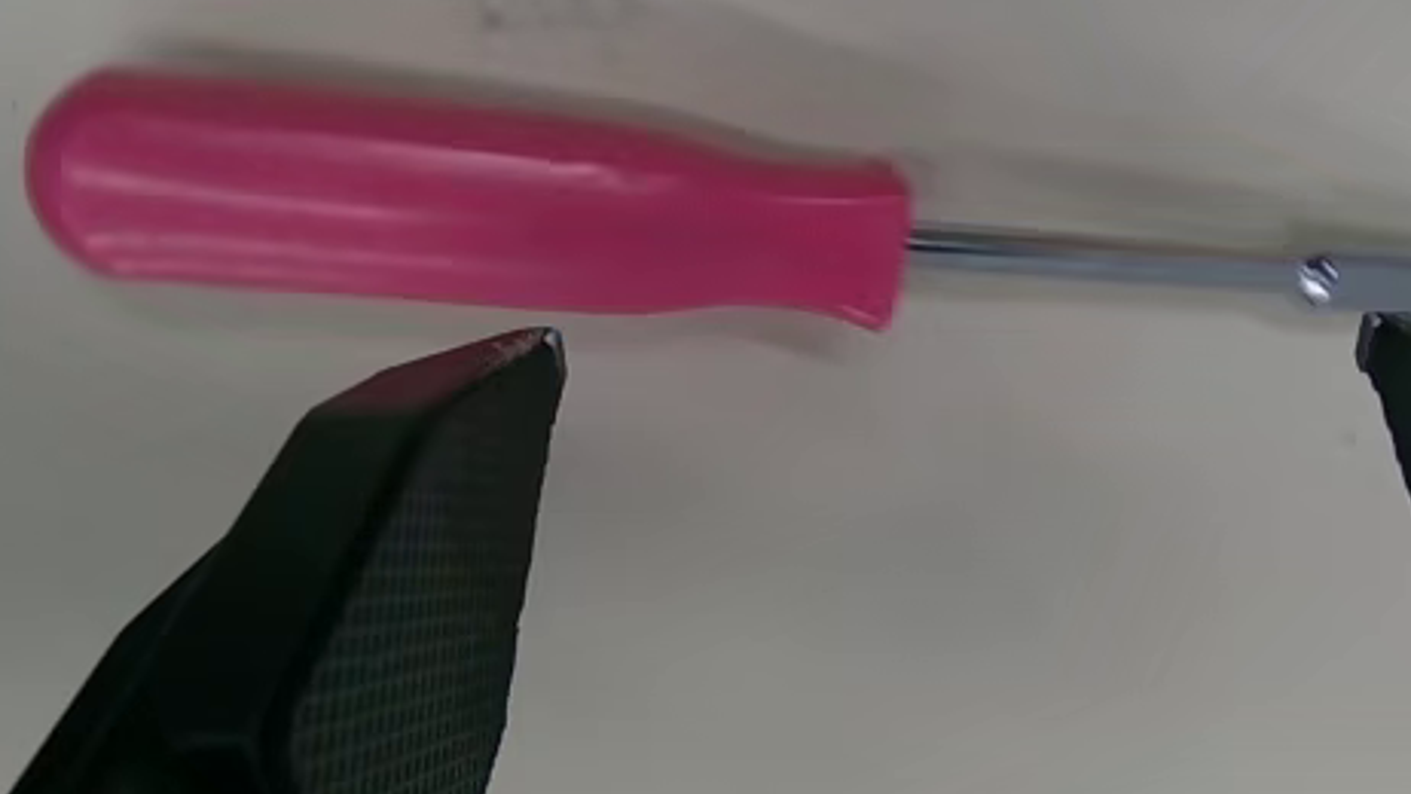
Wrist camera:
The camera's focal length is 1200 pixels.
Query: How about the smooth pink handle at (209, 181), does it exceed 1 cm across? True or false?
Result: true
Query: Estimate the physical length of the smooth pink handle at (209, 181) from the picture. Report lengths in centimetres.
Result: 9.8
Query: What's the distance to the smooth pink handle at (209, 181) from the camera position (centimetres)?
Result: 13.0
